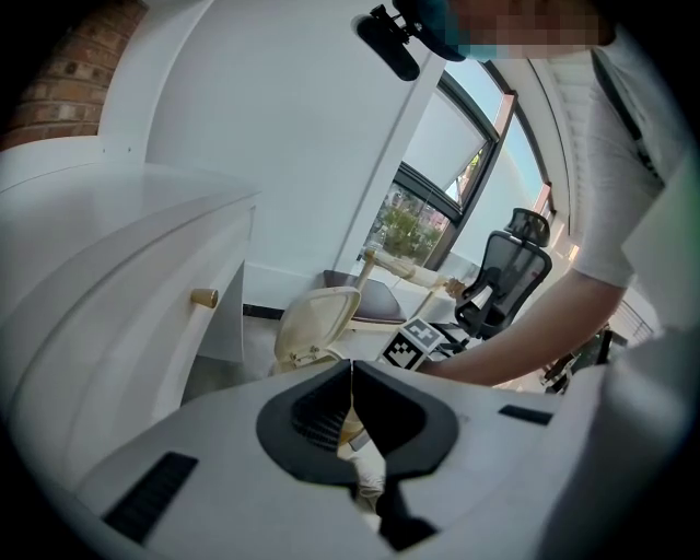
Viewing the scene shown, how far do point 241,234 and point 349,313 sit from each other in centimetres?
29.4

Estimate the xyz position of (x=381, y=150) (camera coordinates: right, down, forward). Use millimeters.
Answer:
(140, -590, 624)

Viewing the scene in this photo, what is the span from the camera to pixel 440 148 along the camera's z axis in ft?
3.345

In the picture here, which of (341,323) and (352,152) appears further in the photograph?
(352,152)

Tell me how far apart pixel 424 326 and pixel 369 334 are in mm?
1006

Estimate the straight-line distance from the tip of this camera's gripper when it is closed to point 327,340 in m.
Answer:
0.360

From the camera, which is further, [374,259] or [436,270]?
[436,270]

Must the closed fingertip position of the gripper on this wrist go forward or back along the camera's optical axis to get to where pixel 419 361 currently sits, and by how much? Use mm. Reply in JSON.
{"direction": "forward", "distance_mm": 108}

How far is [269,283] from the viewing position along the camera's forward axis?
0.826 meters

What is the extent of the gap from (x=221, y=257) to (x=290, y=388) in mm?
213

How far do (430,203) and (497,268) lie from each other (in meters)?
0.690

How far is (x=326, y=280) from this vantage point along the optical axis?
78.1 centimetres

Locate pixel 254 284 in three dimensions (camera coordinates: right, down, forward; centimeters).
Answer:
(-50.6, 2.0, 80.3)

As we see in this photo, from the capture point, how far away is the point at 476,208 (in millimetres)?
1336

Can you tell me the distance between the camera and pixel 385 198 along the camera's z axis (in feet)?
3.641

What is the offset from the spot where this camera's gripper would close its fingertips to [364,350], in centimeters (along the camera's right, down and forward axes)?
(9.1, 41.4, 94.9)

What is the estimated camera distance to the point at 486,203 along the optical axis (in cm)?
134.0

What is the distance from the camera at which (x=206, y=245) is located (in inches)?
5.54

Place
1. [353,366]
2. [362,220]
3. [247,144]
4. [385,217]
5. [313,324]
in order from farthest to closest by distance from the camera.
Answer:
[385,217]
[362,220]
[247,144]
[313,324]
[353,366]

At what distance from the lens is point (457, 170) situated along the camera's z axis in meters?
1.162

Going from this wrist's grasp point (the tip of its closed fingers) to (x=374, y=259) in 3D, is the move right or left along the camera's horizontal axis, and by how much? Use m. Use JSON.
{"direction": "right", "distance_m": 0.062}

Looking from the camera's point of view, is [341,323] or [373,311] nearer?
[341,323]

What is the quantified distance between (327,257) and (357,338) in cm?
61.7

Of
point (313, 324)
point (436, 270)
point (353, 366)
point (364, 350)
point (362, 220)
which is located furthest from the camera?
point (436, 270)

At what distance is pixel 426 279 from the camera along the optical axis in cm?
48.9

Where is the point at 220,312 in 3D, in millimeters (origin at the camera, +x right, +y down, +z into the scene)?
(-435, 105, 468)

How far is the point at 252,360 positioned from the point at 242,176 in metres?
0.825
